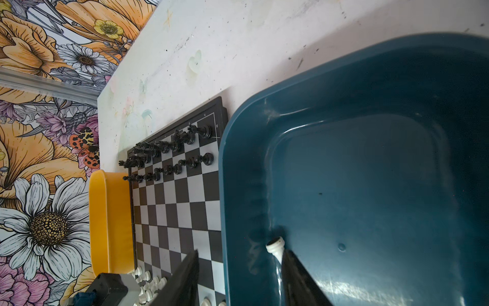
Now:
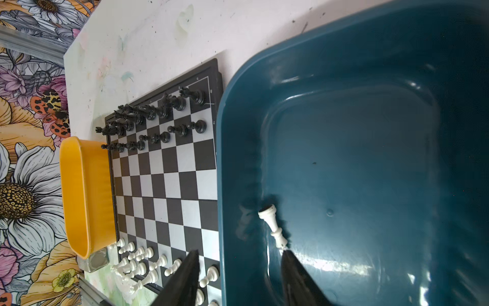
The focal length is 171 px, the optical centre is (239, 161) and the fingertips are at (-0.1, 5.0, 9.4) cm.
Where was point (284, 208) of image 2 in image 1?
[293, 241]
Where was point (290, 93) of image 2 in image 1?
[290, 125]
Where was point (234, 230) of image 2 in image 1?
[244, 263]
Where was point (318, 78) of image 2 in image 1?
[317, 110]
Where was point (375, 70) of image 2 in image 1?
[372, 101]
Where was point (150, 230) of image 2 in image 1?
[164, 259]
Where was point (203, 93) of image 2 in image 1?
[210, 127]
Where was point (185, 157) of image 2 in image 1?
[195, 188]
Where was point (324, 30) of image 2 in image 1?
[313, 73]
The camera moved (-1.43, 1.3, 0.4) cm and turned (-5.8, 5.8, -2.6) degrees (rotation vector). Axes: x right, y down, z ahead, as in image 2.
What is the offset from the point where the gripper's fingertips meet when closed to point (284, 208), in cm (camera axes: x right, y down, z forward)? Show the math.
In image 1: (293, 241)
Lens distortion: small
Without the rotation = (293, 241) rotated by (5.8, -5.8, 2.6) degrees = (270, 221)
Disparity in x = 270 - 284 = -14 px
Pixels from centre = 270 - 239 = 31 px
Depth = (focal length · move right - pixels from centre · move ahead) / disparity = (171 · (-1.43) - 31 · 0.4) / (-14) = (-244.53 - 12.4) / (-14) = -256.93 / (-14) = 18.4 cm
Right of the camera ≈ 4.8 cm
Down from the camera ≈ 4.7 cm
From the fingertips = (right, down, depth) - fingertips = (4.8, 4.7, 18.4) - (-0.1, 5.0, 9.4) = (4.9, -0.3, 9.0) cm
Would closing now pinch that exact spot? no
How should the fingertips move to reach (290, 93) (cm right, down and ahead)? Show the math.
In image 1: (290, 125)
Lens distortion: small, but non-square pixels can throw off triangulation
Depth by eye ≈ 16.7 cm
Right of the camera ≈ 5.0 cm
Down from the camera ≈ -6.3 cm
From the fingertips = (right, down, depth) - fingertips = (5.0, -6.3, 16.7) - (-0.1, 5.0, 9.4) = (5.1, -11.3, 7.3) cm
Would closing now pinch that exact spot? no
